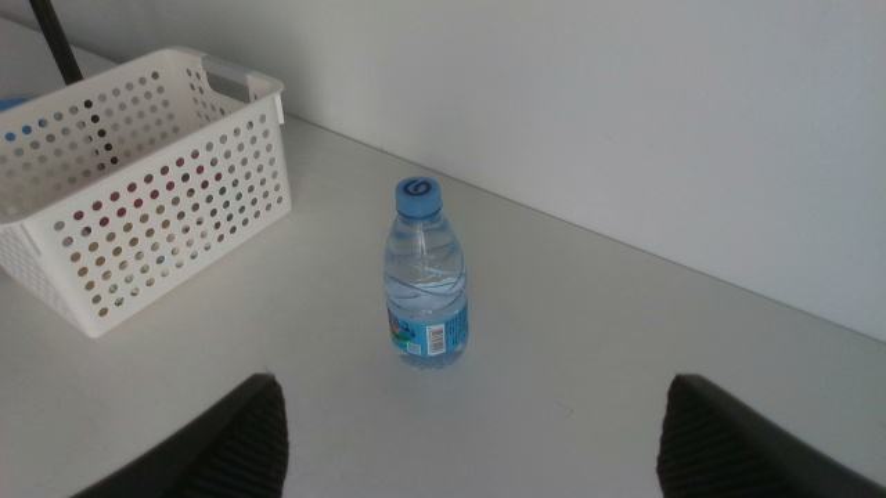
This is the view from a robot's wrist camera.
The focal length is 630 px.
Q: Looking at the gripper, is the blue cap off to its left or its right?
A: left
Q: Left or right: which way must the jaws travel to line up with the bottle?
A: left
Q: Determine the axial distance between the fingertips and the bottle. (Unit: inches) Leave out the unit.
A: 12.2
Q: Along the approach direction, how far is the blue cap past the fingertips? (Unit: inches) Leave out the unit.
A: 11.8
